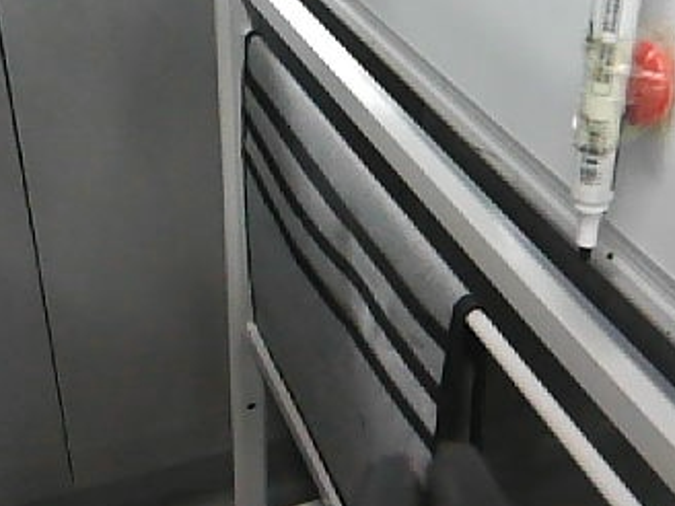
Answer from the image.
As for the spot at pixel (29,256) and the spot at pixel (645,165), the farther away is the spot at pixel (29,256).
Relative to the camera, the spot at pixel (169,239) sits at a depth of 113.5 cm.
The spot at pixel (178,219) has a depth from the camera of 112.5 cm.
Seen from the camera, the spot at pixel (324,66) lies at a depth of 64.6 cm.
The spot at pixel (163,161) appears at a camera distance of 108.1 cm.
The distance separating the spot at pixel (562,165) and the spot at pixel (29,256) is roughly 81.8 cm.
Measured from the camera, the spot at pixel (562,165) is 39.6 cm away.
